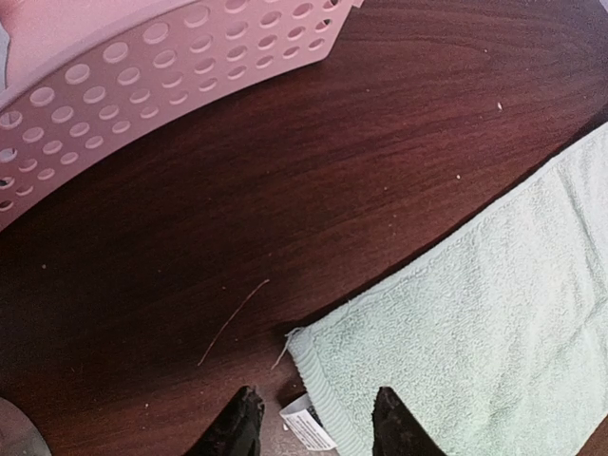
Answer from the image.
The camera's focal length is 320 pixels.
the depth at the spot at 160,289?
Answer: 140 millimetres
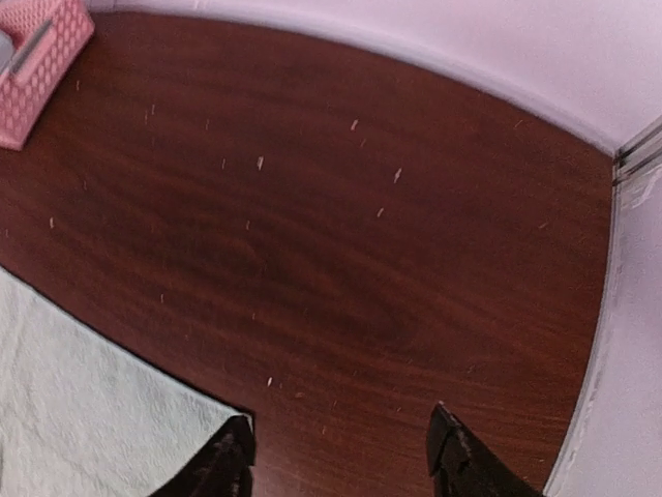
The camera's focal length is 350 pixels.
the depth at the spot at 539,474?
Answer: 211 millimetres
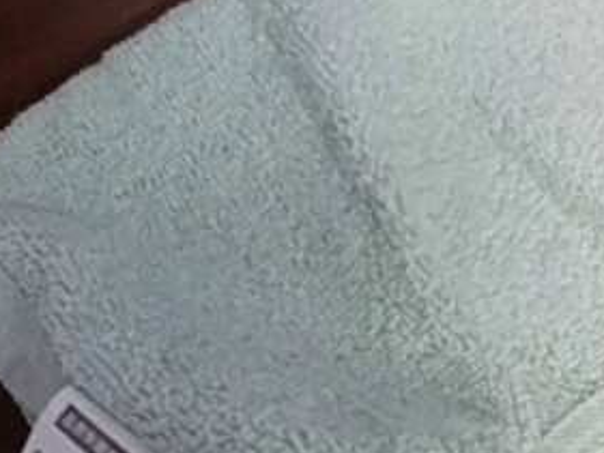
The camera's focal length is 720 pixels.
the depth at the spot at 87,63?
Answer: 147 millimetres
